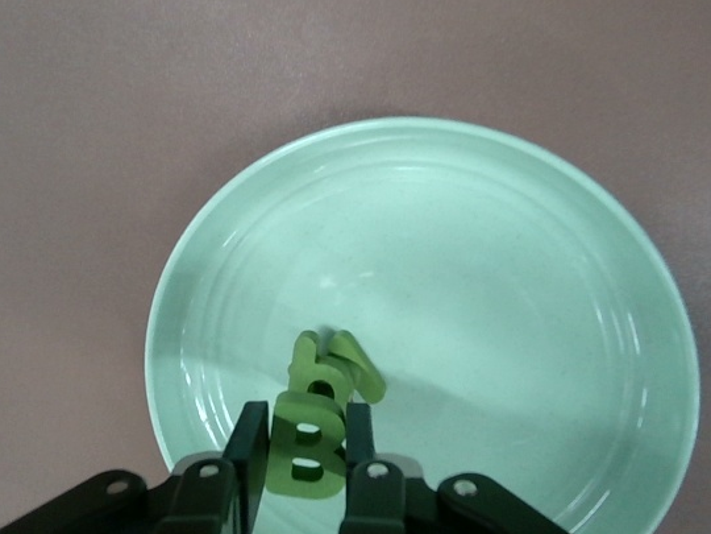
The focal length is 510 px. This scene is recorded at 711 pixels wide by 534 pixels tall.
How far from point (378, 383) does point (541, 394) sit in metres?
0.06

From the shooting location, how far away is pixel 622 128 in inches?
7.37

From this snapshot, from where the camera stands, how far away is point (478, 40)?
0.19 meters

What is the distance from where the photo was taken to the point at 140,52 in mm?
202

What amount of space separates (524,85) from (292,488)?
0.16m

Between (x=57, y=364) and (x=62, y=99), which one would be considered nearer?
(x=62, y=99)

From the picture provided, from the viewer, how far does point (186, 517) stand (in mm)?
94

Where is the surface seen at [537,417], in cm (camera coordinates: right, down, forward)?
(7.2, 6.0, 20.5)

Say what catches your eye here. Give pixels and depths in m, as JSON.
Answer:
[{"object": "pale green plate", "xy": [506, 305], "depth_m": 0.199}]

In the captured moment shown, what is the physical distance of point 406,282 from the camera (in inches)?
7.97

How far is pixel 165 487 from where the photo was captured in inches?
4.71

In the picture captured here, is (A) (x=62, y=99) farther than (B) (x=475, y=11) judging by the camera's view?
Yes

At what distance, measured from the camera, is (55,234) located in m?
0.22

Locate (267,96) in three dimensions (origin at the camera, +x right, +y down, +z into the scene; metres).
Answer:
(-0.035, -0.067, 0.200)

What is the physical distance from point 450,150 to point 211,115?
97 mm

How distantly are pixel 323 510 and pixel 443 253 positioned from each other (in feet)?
0.41

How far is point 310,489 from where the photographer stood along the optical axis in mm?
153

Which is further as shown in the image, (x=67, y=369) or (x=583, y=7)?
(x=67, y=369)
